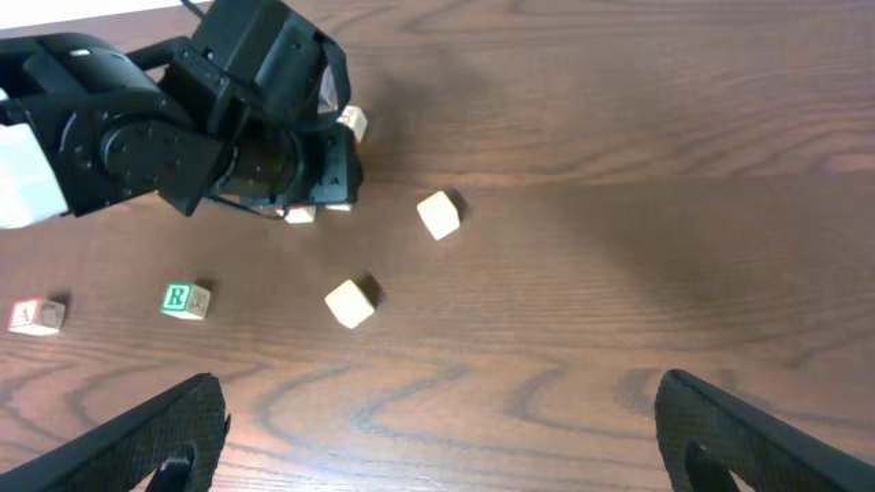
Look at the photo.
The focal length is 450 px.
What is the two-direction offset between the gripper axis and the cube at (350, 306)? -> The gripper should go 7.8 centimetres left and 15.0 centimetres down.
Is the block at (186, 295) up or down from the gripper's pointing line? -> Move the gripper down.
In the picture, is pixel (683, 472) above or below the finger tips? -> Pixel (683, 472) appears below the finger tips in the picture.
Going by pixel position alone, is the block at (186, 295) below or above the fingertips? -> The block at (186, 295) appears above the fingertips in the photo.
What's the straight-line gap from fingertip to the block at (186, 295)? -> About 42.2 centimetres straight-line.
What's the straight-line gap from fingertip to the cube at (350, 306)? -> About 32.2 centimetres straight-line.
